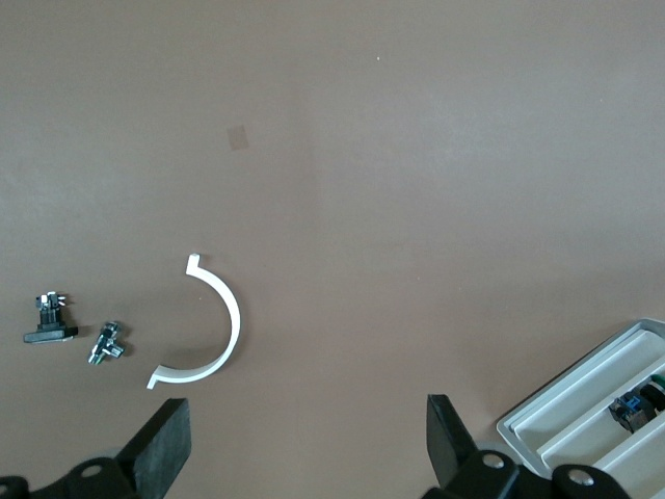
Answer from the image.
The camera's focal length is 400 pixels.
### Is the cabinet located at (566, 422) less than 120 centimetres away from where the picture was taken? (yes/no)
Yes.

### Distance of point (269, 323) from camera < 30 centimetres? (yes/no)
No.

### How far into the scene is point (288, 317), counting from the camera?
56.7 centimetres.

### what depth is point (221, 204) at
54.4 centimetres.

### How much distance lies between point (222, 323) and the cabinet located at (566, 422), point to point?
50.5 centimetres.

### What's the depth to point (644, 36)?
55.8 centimetres.

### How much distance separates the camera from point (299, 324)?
57.0 centimetres.

